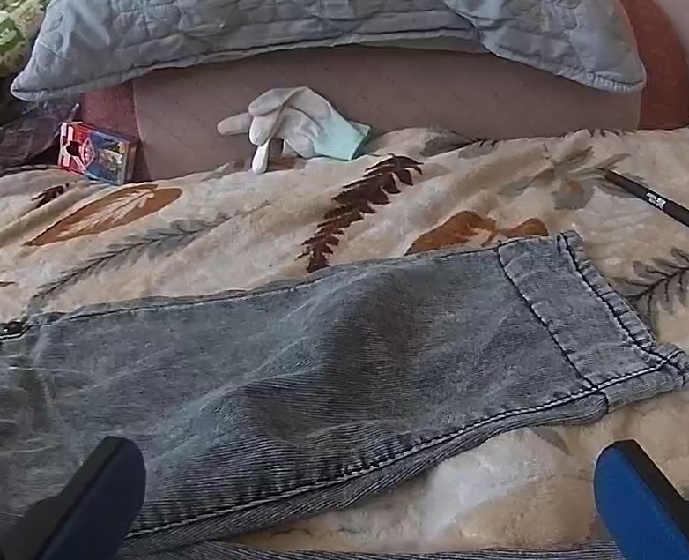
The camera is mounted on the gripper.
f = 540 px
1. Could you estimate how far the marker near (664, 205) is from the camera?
40.9 centimeters
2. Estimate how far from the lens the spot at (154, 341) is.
33.0 centimeters
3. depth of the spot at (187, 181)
58.5 centimeters
